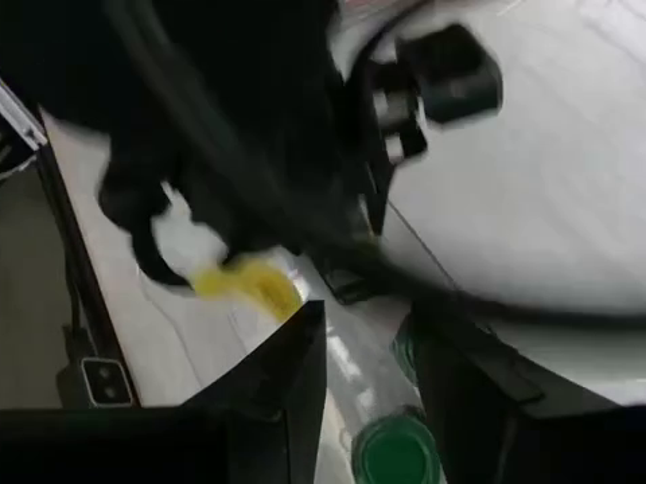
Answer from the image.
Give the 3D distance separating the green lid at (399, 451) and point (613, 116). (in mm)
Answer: Around 329 mm, point to point.
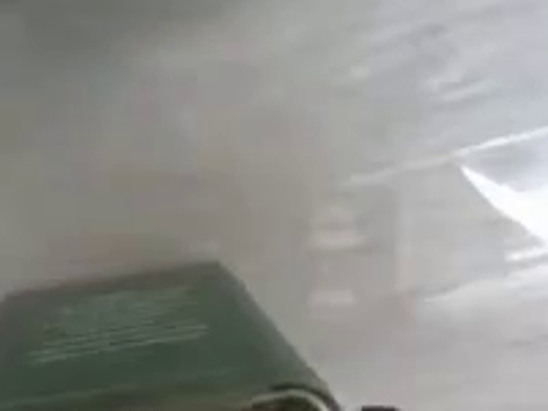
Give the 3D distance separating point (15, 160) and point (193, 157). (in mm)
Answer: Around 32 mm, point to point.
